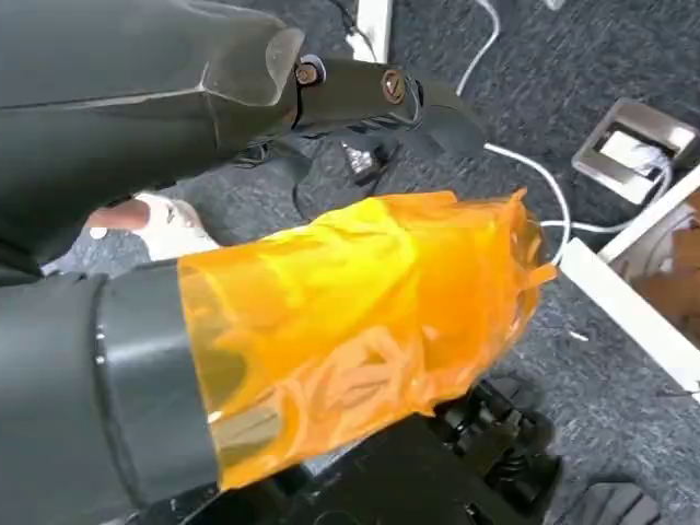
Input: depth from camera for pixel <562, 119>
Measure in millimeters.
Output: Somewhere near 666 mm.
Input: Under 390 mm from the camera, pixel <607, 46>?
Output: no
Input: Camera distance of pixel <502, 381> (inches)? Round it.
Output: I'd say 25 in.
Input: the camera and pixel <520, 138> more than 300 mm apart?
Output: yes
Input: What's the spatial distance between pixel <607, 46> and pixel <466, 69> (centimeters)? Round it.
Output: Just about 20 cm.
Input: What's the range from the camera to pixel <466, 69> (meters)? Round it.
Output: Roughly 0.74 m.
